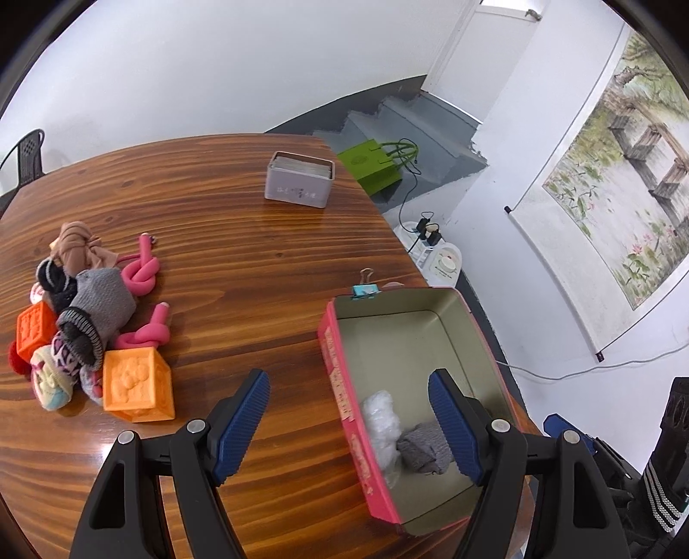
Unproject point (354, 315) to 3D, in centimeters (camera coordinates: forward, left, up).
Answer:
(31.0, -0.7, -1.6)

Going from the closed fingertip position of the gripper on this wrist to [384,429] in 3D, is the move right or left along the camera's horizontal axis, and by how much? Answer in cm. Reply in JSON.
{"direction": "right", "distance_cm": 3.2}

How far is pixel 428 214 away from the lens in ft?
3.81

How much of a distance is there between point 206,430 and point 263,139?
673 mm

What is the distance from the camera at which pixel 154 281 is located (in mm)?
251

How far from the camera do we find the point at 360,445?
19.7cm

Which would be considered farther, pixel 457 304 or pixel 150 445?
pixel 457 304

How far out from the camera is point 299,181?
15.15 inches

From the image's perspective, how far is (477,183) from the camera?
3.869 feet

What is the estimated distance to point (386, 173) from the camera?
3.486 ft

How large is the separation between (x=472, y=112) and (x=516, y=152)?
18.69 inches

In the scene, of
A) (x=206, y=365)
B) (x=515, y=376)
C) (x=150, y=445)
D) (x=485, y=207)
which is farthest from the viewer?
(x=485, y=207)

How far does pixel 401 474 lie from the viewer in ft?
0.73

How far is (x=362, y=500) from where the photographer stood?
201 mm

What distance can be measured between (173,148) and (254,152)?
0.20 metres

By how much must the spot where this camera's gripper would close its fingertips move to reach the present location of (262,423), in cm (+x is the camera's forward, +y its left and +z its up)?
(8.9, 8.0, -7.8)

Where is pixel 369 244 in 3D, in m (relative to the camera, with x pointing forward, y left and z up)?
(0.413, -0.033, 0.091)

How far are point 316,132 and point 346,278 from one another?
1726mm

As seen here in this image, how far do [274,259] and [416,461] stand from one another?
291 millimetres

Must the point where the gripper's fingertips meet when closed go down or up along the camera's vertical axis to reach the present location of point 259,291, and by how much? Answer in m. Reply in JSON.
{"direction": "up", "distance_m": 0.048}

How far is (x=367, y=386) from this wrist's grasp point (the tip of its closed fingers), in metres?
0.15

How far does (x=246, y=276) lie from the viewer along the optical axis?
30.9cm

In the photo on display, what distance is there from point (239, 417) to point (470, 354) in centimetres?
29.8

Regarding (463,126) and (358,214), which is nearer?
(358,214)

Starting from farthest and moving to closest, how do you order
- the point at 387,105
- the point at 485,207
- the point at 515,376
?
the point at 387,105 > the point at 485,207 > the point at 515,376

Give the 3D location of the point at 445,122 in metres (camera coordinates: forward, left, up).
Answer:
(1.320, -0.619, 1.147)

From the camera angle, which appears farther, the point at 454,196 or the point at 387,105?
the point at 387,105
